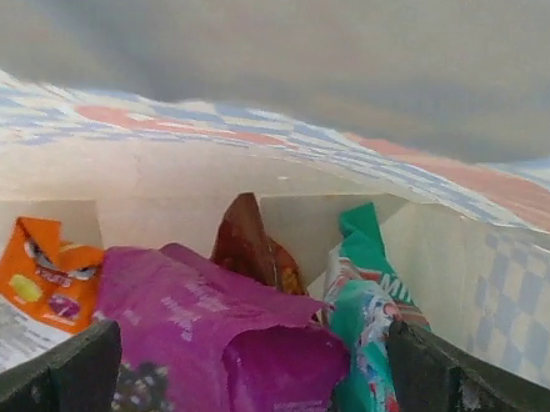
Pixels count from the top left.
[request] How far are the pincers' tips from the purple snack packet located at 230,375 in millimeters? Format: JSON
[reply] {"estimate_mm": 57}
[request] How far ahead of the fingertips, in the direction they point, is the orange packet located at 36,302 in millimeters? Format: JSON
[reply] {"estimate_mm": 70}
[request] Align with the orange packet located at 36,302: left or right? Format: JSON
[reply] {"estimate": "left"}
